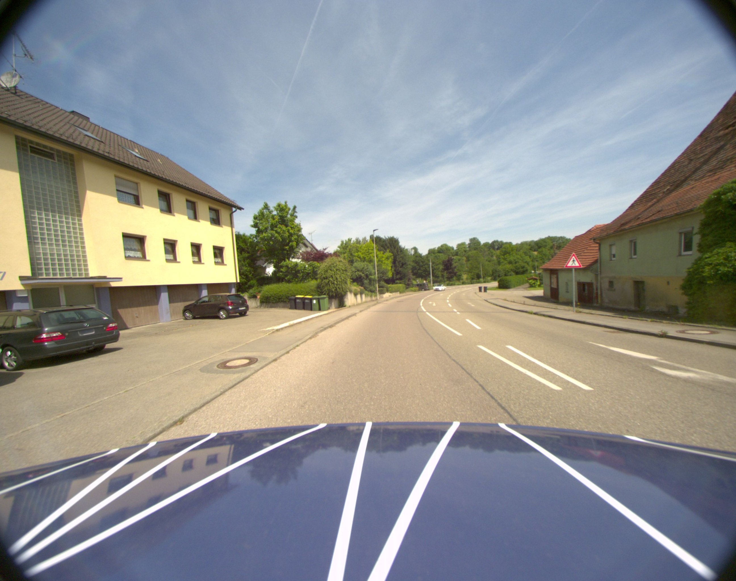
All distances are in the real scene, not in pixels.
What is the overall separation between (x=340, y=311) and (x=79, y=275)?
12436mm

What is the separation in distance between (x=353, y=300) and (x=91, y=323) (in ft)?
51.4

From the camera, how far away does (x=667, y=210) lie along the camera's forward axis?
42.5 ft

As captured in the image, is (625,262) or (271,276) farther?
(271,276)

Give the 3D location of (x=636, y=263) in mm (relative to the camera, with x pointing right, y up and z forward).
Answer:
(15476, 1708, 14992)

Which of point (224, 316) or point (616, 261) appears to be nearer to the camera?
point (224, 316)

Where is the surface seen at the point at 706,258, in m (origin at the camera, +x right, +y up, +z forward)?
(11.21, 1.15, 8.59)

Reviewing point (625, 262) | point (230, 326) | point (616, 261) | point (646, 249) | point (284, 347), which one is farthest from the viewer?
point (616, 261)

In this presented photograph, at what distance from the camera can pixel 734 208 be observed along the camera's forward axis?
26.9ft

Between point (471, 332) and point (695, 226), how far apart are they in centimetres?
1109

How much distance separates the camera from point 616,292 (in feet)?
56.0

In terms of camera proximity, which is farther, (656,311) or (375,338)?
(656,311)

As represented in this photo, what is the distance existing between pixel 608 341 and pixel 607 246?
14814 millimetres

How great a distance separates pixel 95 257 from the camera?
1150 cm

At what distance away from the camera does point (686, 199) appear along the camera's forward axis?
12.4 m

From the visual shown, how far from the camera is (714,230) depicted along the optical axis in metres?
8.91

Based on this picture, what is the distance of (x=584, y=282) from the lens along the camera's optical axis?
69.6ft

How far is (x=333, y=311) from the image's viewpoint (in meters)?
17.7

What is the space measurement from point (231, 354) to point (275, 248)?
1522cm

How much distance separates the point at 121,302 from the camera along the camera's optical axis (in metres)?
12.8

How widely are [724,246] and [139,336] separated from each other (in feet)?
72.6

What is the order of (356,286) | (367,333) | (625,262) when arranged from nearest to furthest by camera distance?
(367,333), (625,262), (356,286)

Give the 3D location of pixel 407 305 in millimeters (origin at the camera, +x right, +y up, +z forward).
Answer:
(3686, -1116, 24875)
